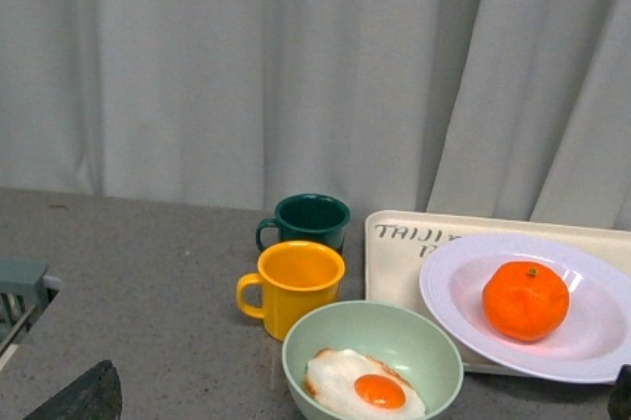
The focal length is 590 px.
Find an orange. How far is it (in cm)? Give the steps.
Location: (524, 297)
Endpoints: (483, 301), (568, 301)
Apparent size = 568 - 483 = 85 px
True size ≈ 7.4 cm
Depth = focal length × true size / apparent size = 590 × 7.4 / 85 = 51.4 cm
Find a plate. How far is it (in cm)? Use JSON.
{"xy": [612, 326], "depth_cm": 56.6}
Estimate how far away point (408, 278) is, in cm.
63.4
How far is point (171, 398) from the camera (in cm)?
47.3
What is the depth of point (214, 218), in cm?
73.7
